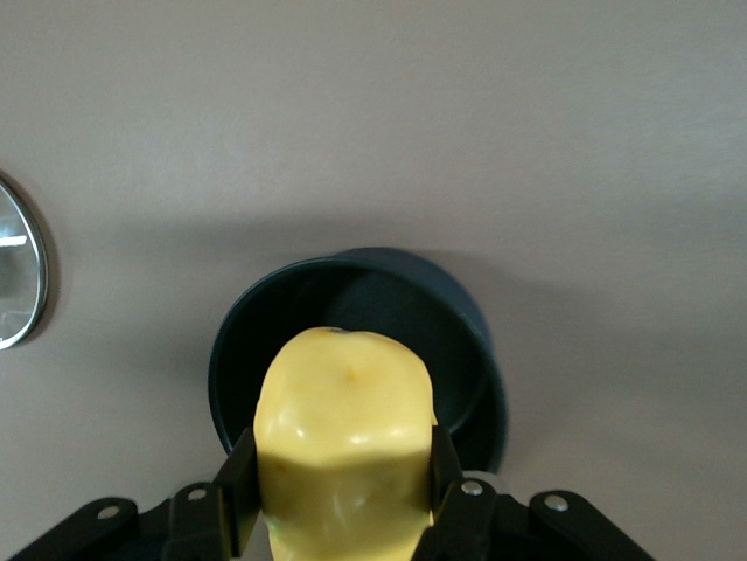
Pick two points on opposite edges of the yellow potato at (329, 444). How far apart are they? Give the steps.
Real size ≈ 5.5 cm
Edge pixels: (256, 444), (432, 444)
Size in the image = 432 - 256 = 176 px
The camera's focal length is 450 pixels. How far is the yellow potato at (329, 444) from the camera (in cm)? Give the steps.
Depth = focal length * real size / size in the image = 450 * 5.5 / 176 = 14.1 cm
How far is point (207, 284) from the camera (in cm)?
35.5
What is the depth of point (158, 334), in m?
0.377
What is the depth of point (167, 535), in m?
0.098
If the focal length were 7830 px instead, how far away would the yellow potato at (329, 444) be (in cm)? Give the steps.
Depth = focal length * real size / size in the image = 7830 * 5.5 / 176 = 244.7 cm
